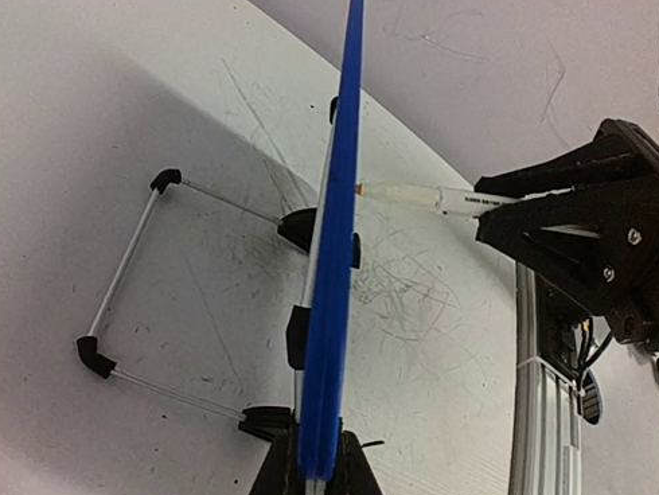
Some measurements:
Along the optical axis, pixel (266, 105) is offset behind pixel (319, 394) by 39 centimetres.
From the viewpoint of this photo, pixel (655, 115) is 52 centimetres away.
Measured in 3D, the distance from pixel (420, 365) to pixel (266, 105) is 30 centimetres.
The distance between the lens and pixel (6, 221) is 23 centimetres.
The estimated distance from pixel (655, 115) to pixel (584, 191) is 54 centimetres.
